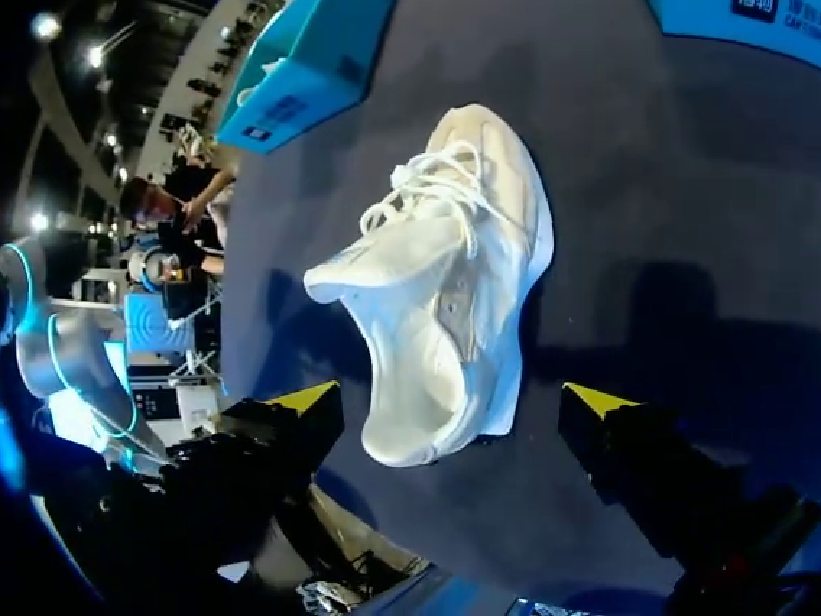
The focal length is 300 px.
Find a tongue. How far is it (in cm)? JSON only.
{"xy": [401, 250], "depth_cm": 14.0}
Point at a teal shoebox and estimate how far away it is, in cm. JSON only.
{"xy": [327, 33], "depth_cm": 30.1}
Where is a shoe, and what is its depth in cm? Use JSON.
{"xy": [443, 268], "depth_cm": 15.3}
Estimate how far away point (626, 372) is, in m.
0.199
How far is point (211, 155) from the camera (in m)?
3.804
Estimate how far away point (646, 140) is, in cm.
19.5
